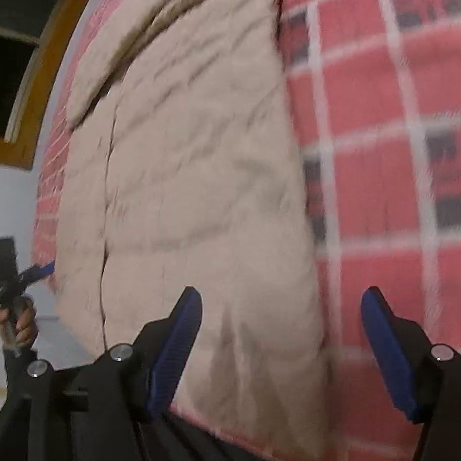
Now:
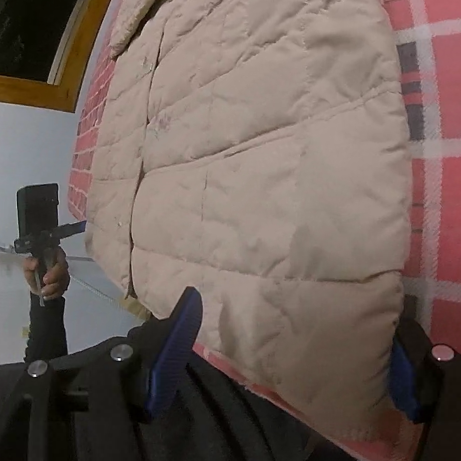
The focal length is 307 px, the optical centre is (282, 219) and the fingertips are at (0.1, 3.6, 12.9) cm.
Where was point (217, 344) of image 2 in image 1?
[188, 401]
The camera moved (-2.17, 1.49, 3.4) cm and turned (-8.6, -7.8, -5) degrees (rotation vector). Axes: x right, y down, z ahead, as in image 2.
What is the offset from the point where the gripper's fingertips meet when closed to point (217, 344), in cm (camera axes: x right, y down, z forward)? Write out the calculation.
Match in image 1: (188, 401)
Lens distortion: too large to triangulate
Depth ≈ 16.8 cm
Right of the camera ≈ -3.8 cm
Down from the camera ≈ 7.4 cm
From the fingertips = (right, down, depth) − fingertips = (-3.8, 7.4, 16.8) − (0.1, 3.6, 12.9) = (-3.9, 3.8, 3.9) cm
If I closed now, would that point be between the fingertips? no
